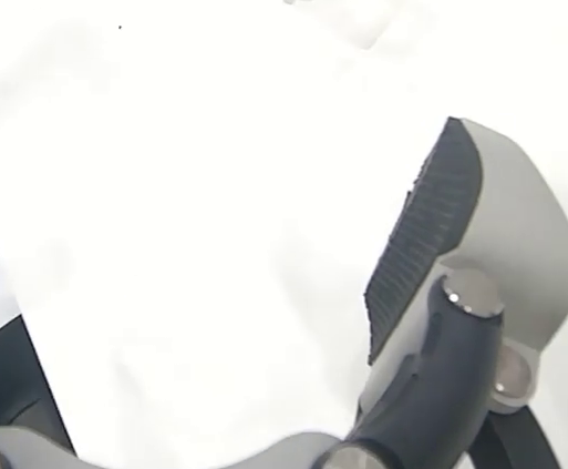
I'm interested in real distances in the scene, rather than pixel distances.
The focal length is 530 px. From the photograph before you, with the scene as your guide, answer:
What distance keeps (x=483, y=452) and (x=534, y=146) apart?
5.69 inches

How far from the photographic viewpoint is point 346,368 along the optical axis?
0.231 m

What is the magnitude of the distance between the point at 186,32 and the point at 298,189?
0.379 feet

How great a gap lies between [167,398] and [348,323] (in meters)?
0.091

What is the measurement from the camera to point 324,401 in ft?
0.763

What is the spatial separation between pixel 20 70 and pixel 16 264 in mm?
137

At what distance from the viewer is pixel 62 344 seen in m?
0.294

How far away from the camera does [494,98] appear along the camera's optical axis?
216 millimetres

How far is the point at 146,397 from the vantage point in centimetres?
26.7

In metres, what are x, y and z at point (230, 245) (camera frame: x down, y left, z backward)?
(0.006, 0.025, -0.258)

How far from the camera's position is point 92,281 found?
0.955 feet

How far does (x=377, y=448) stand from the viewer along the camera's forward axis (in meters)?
0.073

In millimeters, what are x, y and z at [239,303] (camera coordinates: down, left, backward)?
(30, 21, -253)

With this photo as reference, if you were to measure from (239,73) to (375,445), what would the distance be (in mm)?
222

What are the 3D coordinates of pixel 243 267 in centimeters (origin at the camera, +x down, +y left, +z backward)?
(1.5, 1.9, -25.4)

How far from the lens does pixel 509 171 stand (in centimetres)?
9.4

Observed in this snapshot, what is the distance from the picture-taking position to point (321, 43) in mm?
250

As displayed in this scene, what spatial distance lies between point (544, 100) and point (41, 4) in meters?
0.327
